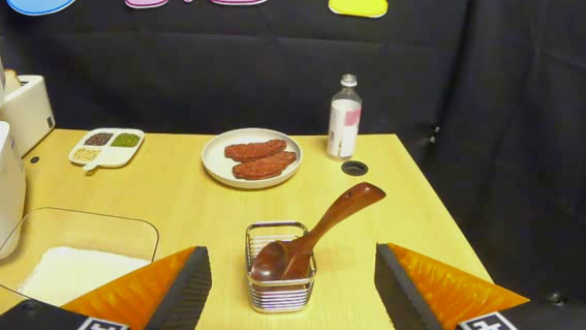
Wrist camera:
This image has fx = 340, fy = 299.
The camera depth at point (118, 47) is 69.6 centimeters.
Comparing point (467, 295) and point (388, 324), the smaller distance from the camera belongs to point (467, 295).
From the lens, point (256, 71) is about 80.2 centimeters away.
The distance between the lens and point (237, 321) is 36.0 centimeters.
